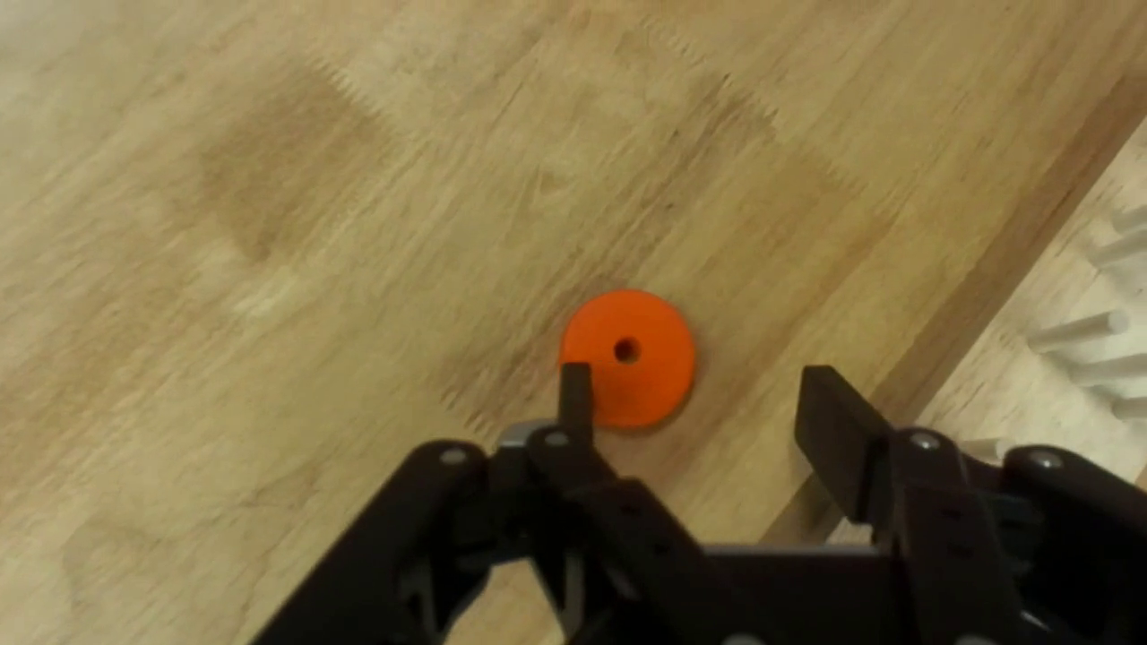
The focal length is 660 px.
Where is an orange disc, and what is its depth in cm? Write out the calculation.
Location: (627, 337)
Edges: (599, 297), (665, 419)
Span in the image = sqrt((665 - 599)**2 + (419 - 297)**2) = 139 px
True span ~ 3.8 cm
Distance = focal length * true span / span in the image = 660 * 3.8 / 139 = 18.0 cm
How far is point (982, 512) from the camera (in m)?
0.10
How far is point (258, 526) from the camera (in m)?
0.17
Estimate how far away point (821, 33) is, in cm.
21.5
